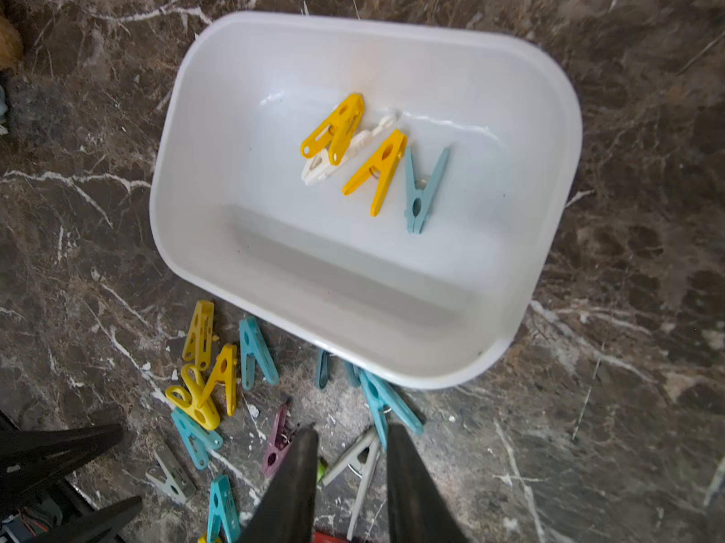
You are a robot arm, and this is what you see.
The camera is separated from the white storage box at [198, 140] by 8.8 inches.
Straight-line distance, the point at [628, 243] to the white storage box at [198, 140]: 11.4 inches.
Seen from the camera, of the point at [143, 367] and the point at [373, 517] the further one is the point at [143, 367].
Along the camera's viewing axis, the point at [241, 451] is 10.5 inches out.
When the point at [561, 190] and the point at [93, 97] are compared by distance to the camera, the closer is the point at [561, 190].
